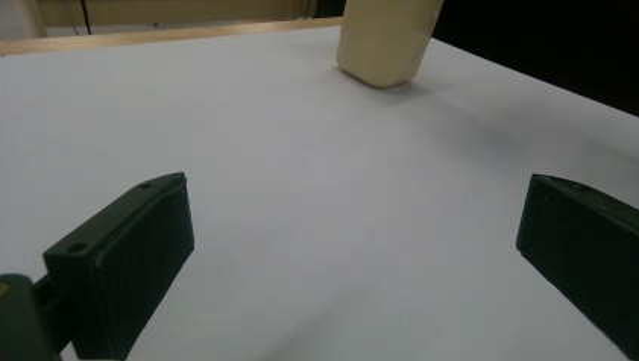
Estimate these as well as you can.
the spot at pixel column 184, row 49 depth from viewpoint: 14.7 inches
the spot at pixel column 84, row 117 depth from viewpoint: 9.6 inches
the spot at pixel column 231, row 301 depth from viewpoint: 6.2 inches
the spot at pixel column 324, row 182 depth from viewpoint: 9.3 inches
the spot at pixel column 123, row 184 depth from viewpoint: 7.9 inches
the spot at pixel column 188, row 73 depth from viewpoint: 13.0 inches
